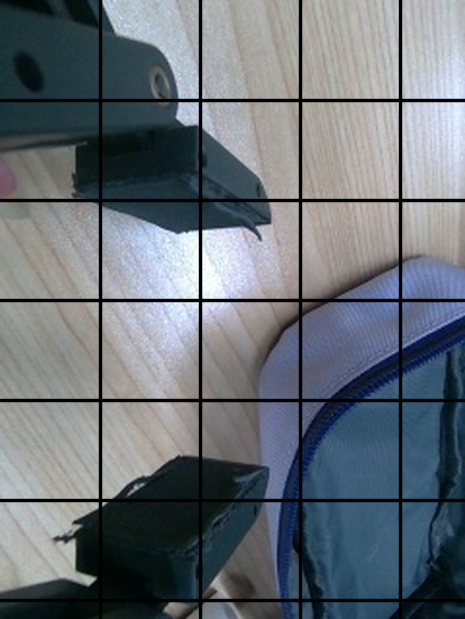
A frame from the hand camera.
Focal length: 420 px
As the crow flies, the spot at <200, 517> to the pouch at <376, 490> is 15.3 centimeters.
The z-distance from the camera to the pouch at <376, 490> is 19.7 centimeters.
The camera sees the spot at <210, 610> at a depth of 16.4 centimeters.
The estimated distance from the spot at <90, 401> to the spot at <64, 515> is 4.1 centimeters.
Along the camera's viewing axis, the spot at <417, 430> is 19.7 centimeters out.
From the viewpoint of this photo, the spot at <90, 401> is 12.5 centimeters away.
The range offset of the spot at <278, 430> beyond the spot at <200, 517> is 5.5 centimeters.
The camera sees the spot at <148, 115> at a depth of 6.6 centimeters.
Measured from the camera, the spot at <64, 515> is 13.2 centimeters away.
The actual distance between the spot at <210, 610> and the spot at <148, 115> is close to 18.0 centimeters.
